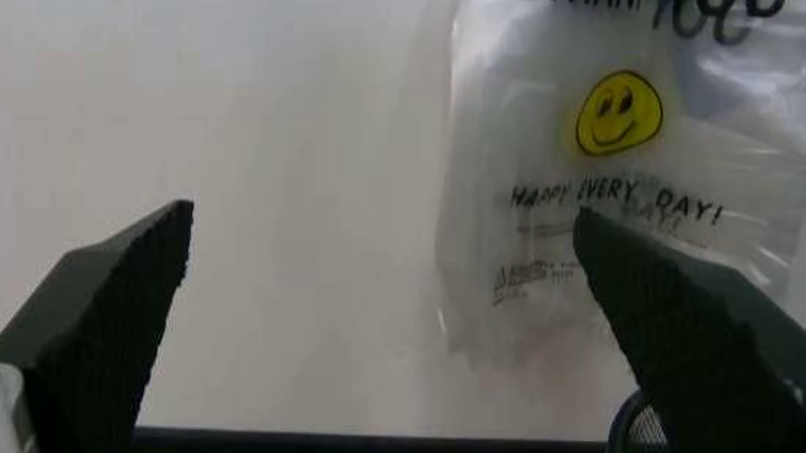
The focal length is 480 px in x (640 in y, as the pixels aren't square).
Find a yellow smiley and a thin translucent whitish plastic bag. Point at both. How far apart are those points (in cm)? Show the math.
Yellow smiley: pixel (623, 111), depth ≈ 42.2 cm
Thin translucent whitish plastic bag: pixel (628, 24), depth ≈ 40.3 cm
Offset across the image ≈ 5.3 cm
Depth offset = 42.2 - 40.3 = 1.9 cm
Distance = √(offset across the image² + depth offset²) = √(5.3² + 1.9²) = 5.6 cm
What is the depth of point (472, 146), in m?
0.37
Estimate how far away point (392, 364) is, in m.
0.54
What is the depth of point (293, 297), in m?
0.51
